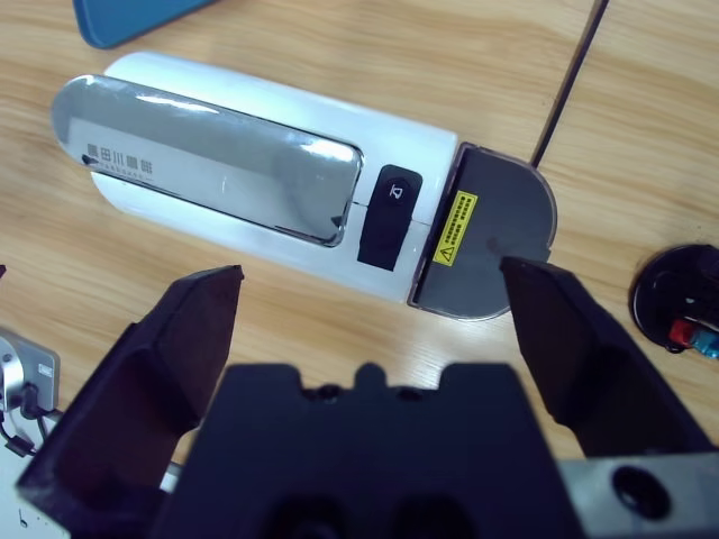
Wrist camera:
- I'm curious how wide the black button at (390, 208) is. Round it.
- About 0.02 metres.
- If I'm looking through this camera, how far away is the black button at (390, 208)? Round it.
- About 0.16 metres.
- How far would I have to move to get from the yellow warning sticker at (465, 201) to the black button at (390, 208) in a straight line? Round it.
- About 0.07 metres.
